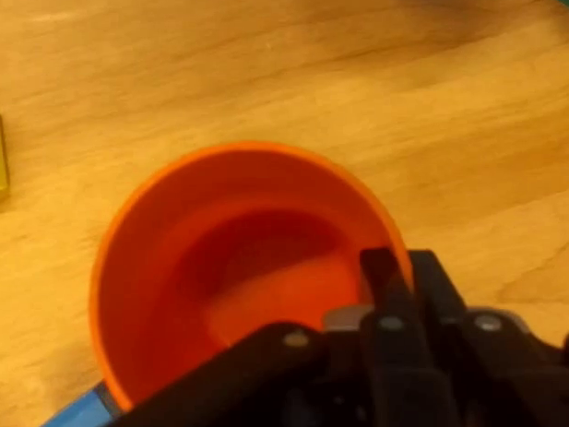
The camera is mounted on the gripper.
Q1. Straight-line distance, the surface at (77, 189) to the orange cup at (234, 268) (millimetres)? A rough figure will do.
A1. 109 millimeters

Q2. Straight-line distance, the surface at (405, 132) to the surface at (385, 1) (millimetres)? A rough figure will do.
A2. 60 millimeters

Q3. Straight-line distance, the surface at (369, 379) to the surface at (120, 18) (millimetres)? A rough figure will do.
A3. 242 millimeters

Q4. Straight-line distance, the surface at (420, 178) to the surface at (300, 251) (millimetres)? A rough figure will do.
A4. 106 millimeters

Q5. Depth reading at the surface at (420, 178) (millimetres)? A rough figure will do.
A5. 305 millimeters

